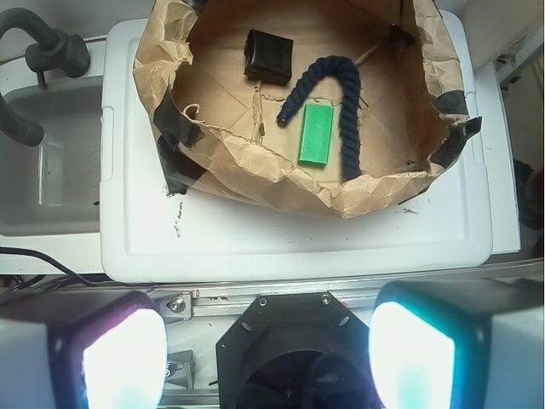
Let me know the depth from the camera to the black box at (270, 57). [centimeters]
~27.0 centimeters
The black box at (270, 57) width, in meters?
~0.048 meters
